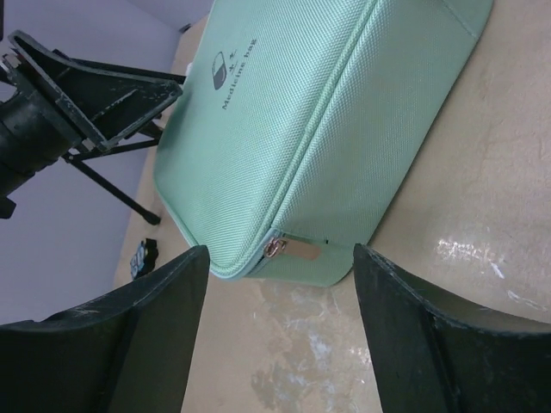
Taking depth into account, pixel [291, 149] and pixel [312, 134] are 1.4 cm apart.
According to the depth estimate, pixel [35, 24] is 63.9 cm from the camera.
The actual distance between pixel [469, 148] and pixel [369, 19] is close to 9.8 cm.
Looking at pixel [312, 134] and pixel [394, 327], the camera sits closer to pixel [394, 327].
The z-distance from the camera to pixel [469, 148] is 20.5 cm.
